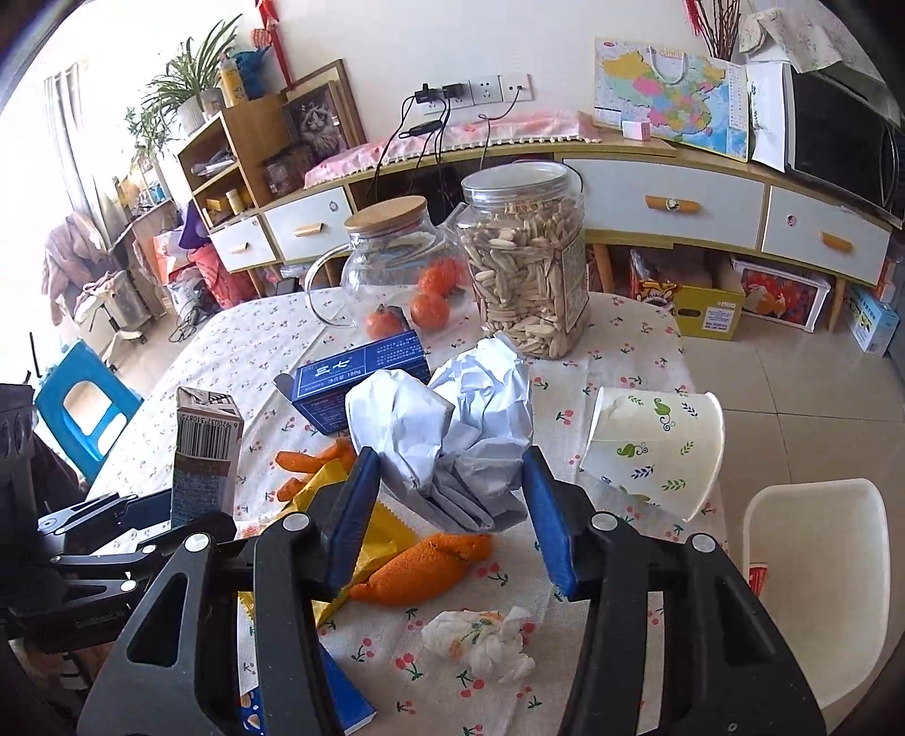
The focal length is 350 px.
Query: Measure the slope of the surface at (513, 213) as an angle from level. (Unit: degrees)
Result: 89 deg
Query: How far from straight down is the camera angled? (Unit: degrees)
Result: 48 deg
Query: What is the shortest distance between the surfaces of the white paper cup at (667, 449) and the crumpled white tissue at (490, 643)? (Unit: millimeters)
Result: 86 mm
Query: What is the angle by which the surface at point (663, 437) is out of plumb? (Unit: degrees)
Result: 68 deg
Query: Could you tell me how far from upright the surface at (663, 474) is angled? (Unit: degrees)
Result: 44 deg
